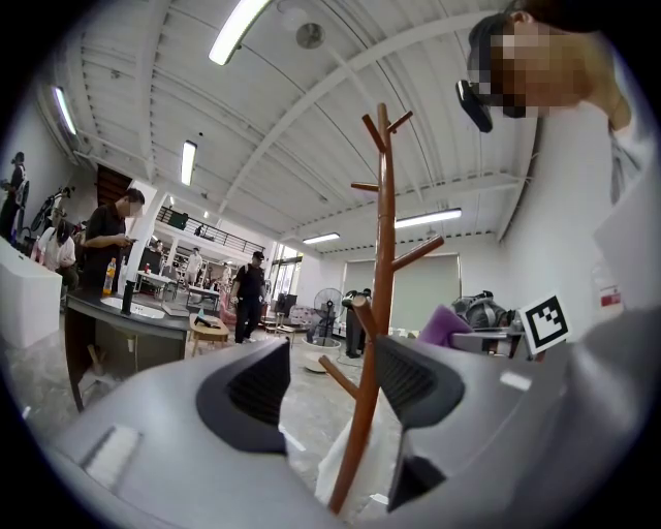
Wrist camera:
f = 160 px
d_depth(the point at column 245, row 212, the point at column 261, row 145): 1.94 metres
the point at column 448, row 273 rearward offset from the point at column 395, row 150: 1.72 metres
line length the point at column 261, row 145 to the point at column 448, row 273: 4.43 metres
deeper object, the point at column 317, row 368 vs the point at column 217, row 212: the point at column 217, row 212
real distance the point at column 395, row 150 to the point at column 245, row 212: 3.51 metres
the point at column 336, row 348 distance to camera: 2.17 metres
